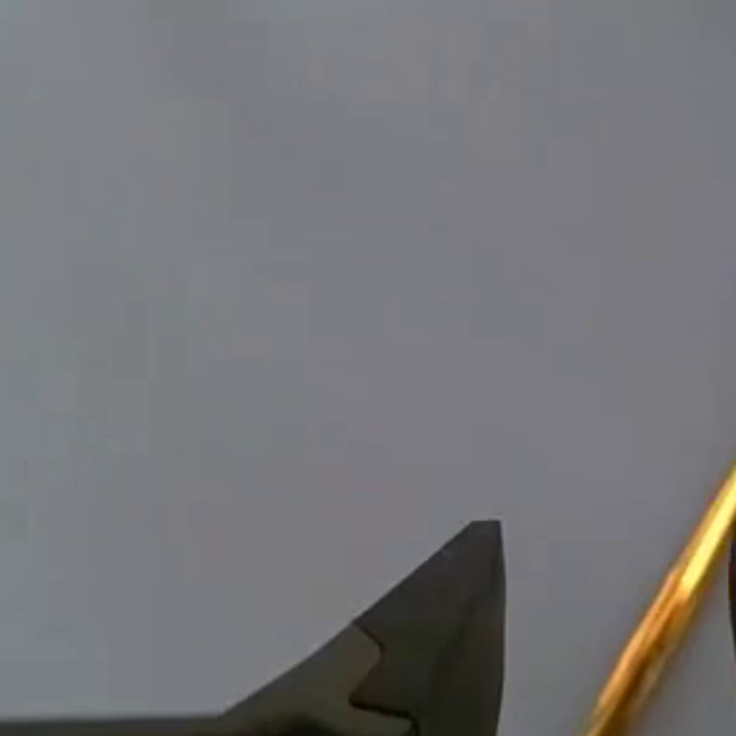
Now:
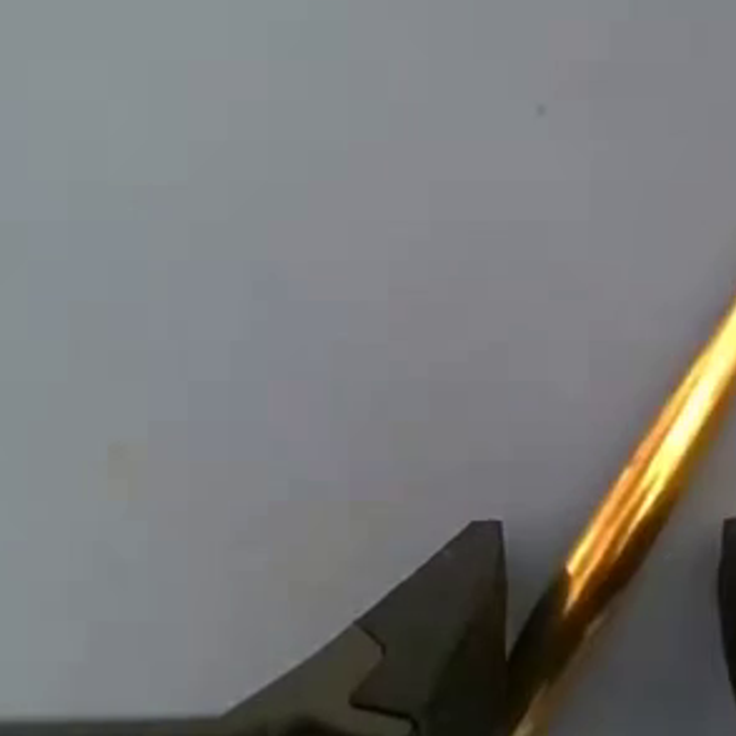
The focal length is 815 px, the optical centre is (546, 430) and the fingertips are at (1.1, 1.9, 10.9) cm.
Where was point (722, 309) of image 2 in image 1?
[714, 492]
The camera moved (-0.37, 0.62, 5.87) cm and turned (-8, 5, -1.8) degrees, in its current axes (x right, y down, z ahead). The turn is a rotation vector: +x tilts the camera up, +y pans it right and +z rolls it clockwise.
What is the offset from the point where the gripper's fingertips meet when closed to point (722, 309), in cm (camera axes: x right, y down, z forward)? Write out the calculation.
In image 1: (714, 492)
Lens distortion: small
With the camera's turn undone = (714, 492) rotated by (8, -5, 1.8) degrees = (641, 382)
Disparity in x = 641 − 722 = -81 px
Pixels from centre = 641 − 546 = 95 px
Depth = (focal length × move right − pixels from centre × move ahead) ÷ disparity = (815 × (-0.37) − 95 × 5.87) ÷ (-81) = (-301.55 − 557.65) ÷ (-81) = -859.2 ÷ (-81) = 10.6 cm
Right of the camera = (x − centre x) × depth ÷ focal length = (722 − 546) × 10.6 ÷ 815 = 2.3 cm
Down from the camera = (y − centre y) × depth ÷ focal length = (309 − 430) × 10.6 ÷ 815 = -1.6 cm
From the fingertips = (right, down, depth) − fingertips = (2.3, -1.6, 10.6) − (1.1, 1.9, 10.9) = (1.2, -3.5, -0.3) cm
Between the fingers? no
